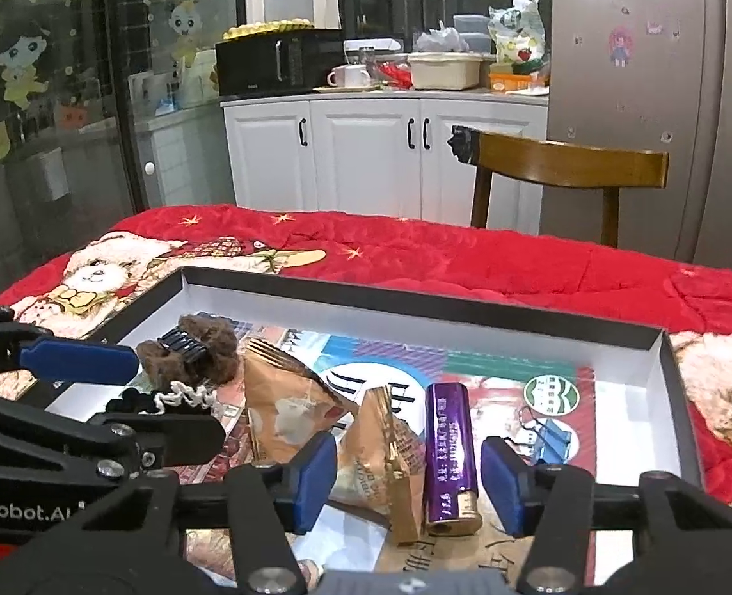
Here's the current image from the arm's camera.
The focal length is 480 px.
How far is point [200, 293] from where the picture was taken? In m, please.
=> Roughly 0.328 meters.
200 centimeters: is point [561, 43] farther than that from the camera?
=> no
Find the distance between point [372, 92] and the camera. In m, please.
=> 1.618 meters or so.
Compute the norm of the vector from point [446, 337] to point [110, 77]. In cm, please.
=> Approximately 181.2 centimeters.
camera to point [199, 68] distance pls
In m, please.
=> Its depth is about 1.890 meters.
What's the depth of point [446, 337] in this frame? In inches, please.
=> 10.6 inches or so.
